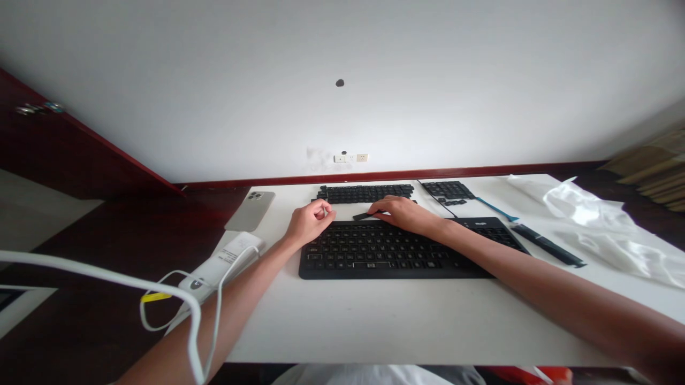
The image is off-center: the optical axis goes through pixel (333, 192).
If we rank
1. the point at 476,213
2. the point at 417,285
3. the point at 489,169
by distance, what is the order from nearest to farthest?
the point at 417,285 < the point at 476,213 < the point at 489,169

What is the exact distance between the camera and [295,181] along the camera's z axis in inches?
57.58

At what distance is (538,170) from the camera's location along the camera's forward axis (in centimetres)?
136.5

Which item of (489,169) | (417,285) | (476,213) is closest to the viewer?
(417,285)

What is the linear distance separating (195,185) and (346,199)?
194.0 centimetres

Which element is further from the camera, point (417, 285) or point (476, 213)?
point (476, 213)

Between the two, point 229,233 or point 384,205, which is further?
point 229,233

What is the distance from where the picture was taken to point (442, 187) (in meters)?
0.461

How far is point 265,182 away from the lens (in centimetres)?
160.8

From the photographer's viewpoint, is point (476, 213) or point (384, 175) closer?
point (476, 213)

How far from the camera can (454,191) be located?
0.446 m

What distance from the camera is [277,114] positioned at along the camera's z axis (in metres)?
1.228

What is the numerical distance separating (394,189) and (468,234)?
22.4 centimetres

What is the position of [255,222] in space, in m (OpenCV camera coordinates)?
(-0.199, 0.103, 0.422)

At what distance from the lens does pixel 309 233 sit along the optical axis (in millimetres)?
330

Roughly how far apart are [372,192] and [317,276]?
0.293 m

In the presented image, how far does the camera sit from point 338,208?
0.431 metres

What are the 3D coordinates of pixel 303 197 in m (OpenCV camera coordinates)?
(-0.086, 0.021, 0.471)

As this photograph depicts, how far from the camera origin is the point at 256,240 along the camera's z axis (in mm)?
352

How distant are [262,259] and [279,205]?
0.635 feet

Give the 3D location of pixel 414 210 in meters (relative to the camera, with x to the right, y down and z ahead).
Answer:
(0.152, 0.046, 0.311)

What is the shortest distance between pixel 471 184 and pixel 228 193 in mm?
1897

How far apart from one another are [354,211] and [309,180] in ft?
3.526
